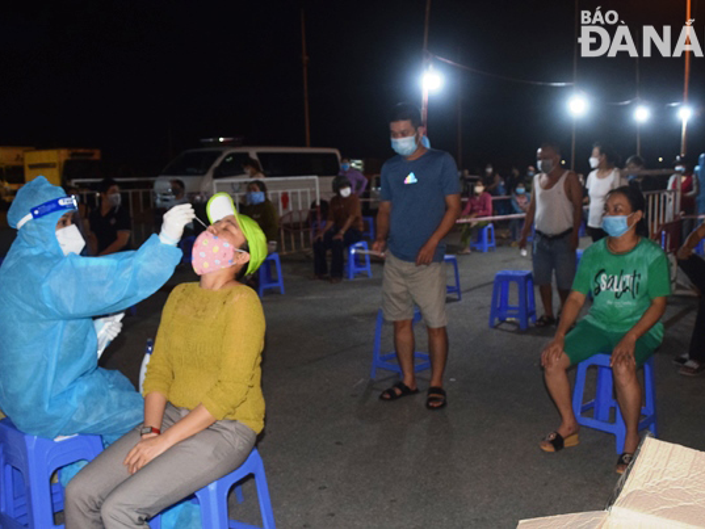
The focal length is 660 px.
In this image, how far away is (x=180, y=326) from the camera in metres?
2.88

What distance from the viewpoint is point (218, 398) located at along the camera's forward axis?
8.77ft

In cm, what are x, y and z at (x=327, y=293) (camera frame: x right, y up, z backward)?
(-35, -40, -921)

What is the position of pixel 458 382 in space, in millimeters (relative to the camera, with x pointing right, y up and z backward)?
(854, -950, -5367)

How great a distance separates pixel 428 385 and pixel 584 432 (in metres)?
1.31

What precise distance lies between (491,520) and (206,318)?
67.3 inches

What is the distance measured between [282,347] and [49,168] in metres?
22.9

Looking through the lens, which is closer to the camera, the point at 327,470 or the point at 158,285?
the point at 158,285

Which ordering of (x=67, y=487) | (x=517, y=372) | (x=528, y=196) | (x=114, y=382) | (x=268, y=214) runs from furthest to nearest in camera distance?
(x=528, y=196), (x=268, y=214), (x=517, y=372), (x=114, y=382), (x=67, y=487)

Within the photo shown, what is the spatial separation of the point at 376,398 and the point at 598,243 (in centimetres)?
194

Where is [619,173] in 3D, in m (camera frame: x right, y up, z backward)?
(3.20, 1.09, -8.06)

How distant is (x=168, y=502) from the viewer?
2.50 m

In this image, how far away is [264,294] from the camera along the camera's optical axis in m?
9.15

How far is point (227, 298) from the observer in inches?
111

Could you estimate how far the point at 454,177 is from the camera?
464 cm

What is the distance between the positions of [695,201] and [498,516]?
10.0 meters

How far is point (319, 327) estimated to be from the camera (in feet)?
23.8

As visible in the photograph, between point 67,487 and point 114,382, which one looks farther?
point 114,382

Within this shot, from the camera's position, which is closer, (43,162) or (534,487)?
(534,487)

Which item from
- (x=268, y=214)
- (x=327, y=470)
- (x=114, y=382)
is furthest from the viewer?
(x=268, y=214)

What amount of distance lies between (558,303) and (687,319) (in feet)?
4.63

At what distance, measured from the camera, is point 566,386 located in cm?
402

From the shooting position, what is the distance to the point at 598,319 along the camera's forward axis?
421 cm
